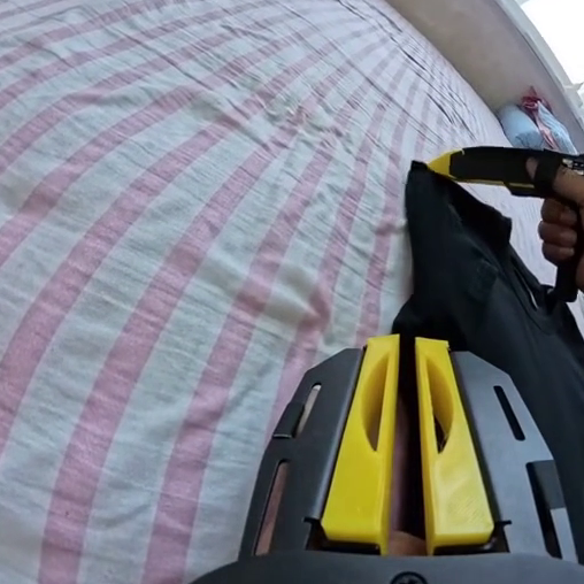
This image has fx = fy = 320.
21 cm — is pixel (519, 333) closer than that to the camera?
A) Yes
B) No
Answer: B) No
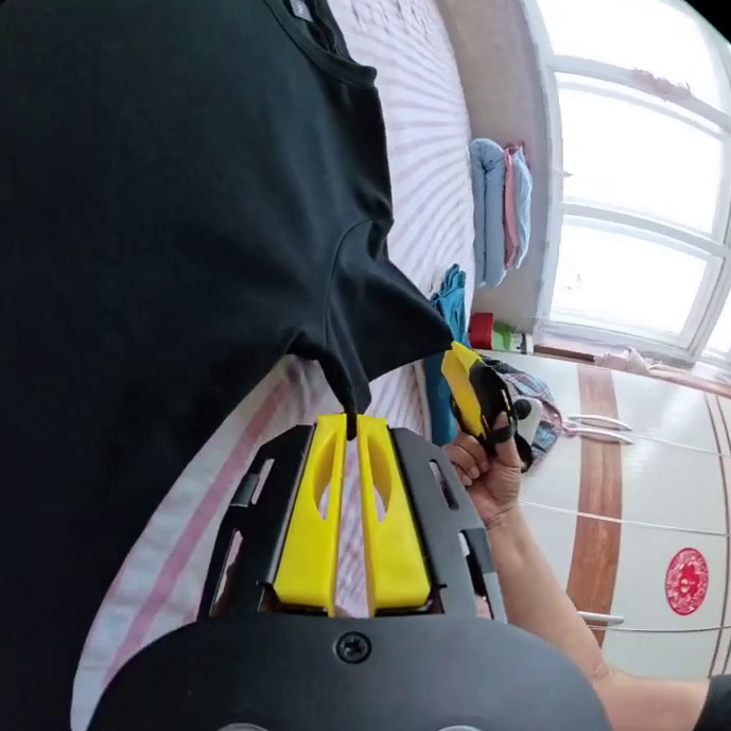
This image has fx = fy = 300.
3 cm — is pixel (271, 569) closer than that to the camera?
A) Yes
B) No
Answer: B) No
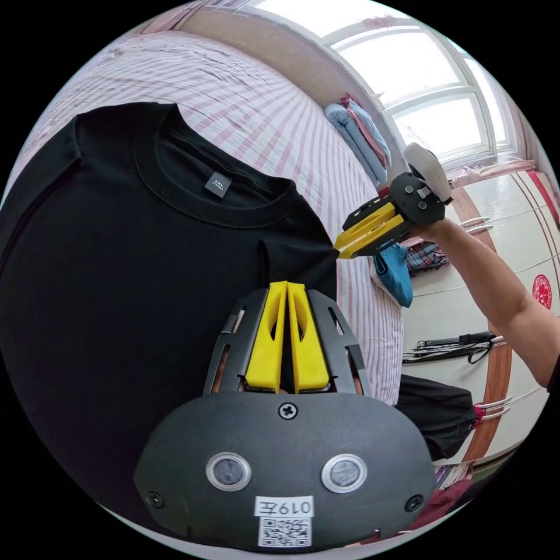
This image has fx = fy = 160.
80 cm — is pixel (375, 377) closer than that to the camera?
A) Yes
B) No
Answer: A) Yes
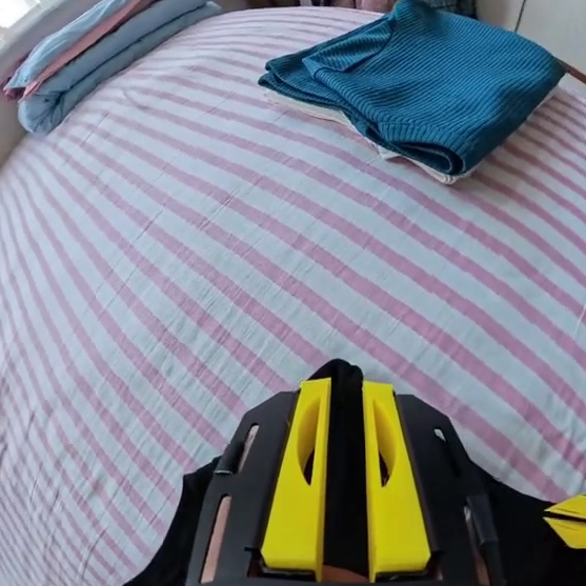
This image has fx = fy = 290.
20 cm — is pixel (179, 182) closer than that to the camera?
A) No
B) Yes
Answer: A) No
